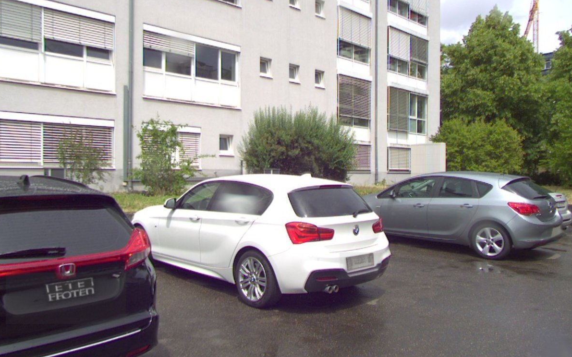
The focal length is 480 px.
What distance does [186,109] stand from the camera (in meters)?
16.0

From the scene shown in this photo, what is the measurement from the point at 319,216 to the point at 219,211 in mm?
1399

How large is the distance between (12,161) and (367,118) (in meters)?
16.8

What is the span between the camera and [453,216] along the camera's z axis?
9113 millimetres

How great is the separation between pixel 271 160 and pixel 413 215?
4839mm

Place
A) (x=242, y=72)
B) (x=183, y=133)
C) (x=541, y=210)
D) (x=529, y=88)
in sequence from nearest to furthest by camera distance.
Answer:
(x=541, y=210)
(x=183, y=133)
(x=242, y=72)
(x=529, y=88)

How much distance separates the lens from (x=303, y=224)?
5056 millimetres

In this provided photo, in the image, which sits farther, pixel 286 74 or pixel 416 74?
pixel 416 74

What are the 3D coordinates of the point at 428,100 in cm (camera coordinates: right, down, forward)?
(826, -440, 2871)

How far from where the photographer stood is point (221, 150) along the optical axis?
17.4 metres

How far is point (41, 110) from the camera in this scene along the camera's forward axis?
40.9 feet

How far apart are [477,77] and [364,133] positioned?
663 inches

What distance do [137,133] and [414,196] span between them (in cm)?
886

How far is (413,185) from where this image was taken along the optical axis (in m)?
9.90

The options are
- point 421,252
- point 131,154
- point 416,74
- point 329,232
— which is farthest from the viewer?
point 416,74

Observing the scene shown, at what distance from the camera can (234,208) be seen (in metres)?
5.77

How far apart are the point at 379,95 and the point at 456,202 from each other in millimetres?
16418

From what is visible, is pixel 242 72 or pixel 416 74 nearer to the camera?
pixel 242 72

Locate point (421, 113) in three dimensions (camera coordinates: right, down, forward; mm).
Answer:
(8320, -3895, 30497)

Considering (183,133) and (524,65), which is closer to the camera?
(183,133)

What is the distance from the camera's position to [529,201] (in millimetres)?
8458

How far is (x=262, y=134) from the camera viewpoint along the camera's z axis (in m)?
13.5

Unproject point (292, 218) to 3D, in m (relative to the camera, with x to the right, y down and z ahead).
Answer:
(0.06, 0.41, 5.14)
